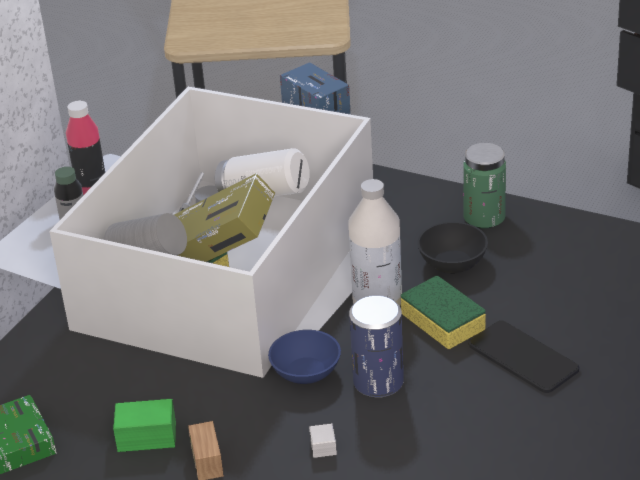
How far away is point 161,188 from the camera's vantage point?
88.60 inches

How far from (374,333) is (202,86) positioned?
221.5 centimetres

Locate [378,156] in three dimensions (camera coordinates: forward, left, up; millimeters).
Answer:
(3929, -154, 219)

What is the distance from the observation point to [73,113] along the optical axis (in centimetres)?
228.6

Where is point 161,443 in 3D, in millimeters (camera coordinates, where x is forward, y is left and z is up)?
(1879, 199, -256)

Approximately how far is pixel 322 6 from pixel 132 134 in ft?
2.44

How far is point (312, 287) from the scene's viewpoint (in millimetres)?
2089

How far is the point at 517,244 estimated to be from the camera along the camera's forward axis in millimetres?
2191

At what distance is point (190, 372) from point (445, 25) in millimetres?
2683

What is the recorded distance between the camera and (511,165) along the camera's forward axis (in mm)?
3857

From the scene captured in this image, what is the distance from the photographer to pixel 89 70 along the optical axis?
14.428 ft

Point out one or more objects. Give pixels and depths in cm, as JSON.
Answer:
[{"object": "bowl", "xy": [304, 356], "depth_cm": 200.6}]

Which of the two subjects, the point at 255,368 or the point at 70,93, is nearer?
the point at 255,368

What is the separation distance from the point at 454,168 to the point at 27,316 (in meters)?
1.92

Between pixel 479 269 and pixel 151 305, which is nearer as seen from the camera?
pixel 151 305

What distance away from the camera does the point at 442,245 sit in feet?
7.16

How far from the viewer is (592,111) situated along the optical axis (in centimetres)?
404.9

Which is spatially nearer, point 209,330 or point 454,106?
point 209,330
